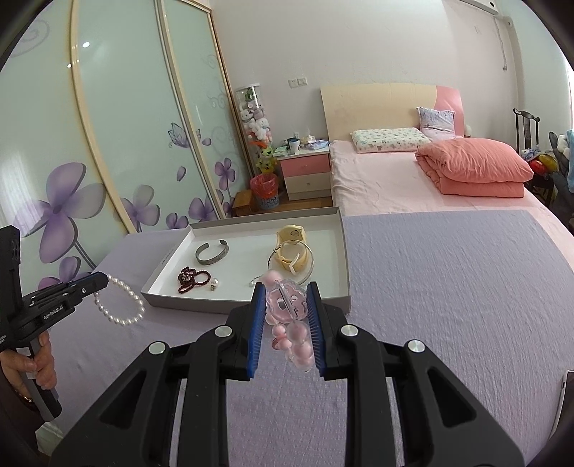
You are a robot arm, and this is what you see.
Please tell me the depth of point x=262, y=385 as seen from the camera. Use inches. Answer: 7.7 in.
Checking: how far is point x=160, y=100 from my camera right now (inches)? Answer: 41.0 in.
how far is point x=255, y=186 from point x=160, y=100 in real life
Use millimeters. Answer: 1154 mm.
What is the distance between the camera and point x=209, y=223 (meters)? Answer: 0.458 m.
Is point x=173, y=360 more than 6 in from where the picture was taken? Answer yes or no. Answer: No.
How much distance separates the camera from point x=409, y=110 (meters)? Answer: 1.641 m.
